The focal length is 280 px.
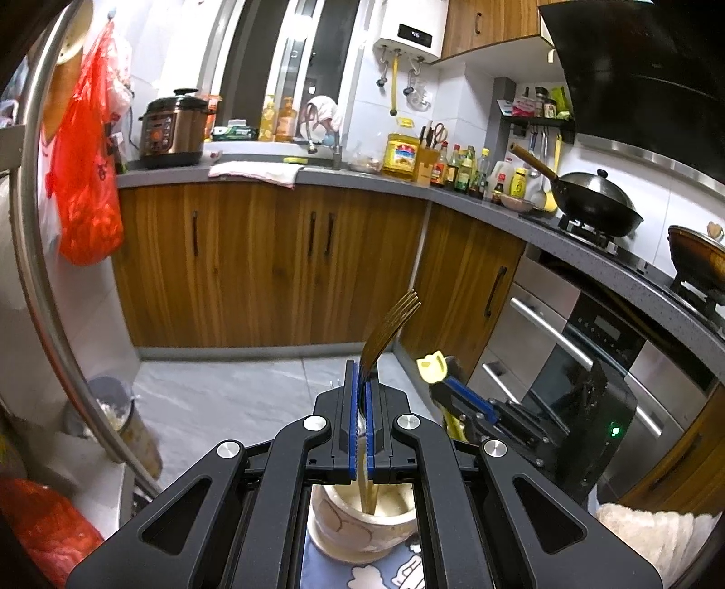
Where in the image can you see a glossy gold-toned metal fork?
(391, 321)

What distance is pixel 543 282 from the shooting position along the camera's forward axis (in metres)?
0.566

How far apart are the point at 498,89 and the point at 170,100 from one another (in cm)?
153.8

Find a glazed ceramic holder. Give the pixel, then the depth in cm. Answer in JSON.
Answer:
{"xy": [363, 528], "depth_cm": 14.0}

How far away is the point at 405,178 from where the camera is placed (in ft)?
4.289

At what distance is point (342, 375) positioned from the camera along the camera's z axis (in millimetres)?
1174

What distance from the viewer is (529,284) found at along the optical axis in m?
0.605

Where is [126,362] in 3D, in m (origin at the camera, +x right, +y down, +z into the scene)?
(-0.945, 0.250, 0.794)

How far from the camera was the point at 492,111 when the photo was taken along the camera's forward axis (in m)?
1.141

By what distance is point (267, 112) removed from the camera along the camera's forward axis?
1.108m

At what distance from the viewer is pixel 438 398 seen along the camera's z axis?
0.213 metres

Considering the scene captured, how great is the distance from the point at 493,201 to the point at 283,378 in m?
1.233

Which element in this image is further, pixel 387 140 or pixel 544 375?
pixel 387 140

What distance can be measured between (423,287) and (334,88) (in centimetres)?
124.2

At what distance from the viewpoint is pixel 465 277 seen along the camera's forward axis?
83.9 centimetres

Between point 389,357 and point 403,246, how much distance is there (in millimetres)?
544

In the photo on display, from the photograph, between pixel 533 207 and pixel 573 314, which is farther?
pixel 533 207

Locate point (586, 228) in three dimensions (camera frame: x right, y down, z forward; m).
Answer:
(0.736, -0.236, 0.683)

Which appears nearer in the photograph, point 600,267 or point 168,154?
point 600,267
